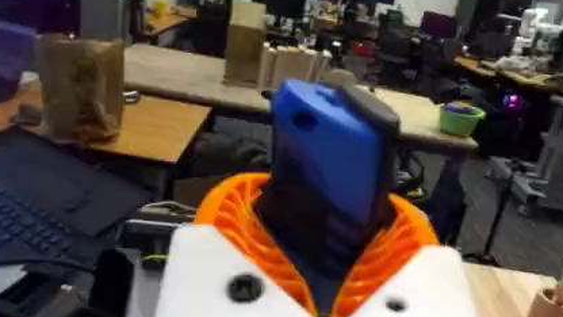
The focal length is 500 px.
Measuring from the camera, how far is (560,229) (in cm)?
344.0

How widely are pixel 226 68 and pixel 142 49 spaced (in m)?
0.626

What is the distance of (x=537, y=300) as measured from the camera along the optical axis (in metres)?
0.793

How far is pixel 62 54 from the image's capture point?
132.8 centimetres

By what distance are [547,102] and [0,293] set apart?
491.6 centimetres

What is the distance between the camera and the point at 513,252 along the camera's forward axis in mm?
2955

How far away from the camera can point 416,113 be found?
2.619 metres

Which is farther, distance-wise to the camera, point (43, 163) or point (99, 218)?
point (43, 163)

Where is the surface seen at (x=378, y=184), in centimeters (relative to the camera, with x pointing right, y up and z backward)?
(3.2, -0.9, -16.1)

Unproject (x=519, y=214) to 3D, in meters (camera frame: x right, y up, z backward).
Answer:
(1.767, -0.419, -3.576)

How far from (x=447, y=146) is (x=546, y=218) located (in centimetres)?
182.4

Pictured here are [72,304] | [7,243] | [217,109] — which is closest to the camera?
[72,304]

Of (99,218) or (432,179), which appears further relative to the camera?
(432,179)

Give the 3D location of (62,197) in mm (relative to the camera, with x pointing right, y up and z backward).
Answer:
(-372, -66, -877)

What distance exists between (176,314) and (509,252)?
10.504 feet

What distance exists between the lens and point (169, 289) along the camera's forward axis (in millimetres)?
138

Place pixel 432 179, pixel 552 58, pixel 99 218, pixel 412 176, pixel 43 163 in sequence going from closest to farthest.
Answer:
pixel 99 218, pixel 43 163, pixel 412 176, pixel 432 179, pixel 552 58

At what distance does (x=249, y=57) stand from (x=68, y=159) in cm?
163.3

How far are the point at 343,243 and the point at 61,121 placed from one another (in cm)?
136.6

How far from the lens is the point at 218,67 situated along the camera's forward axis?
110.38 inches

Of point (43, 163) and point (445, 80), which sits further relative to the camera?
point (445, 80)

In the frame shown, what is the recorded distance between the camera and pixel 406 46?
5.850 meters

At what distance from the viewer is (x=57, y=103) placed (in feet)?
4.482
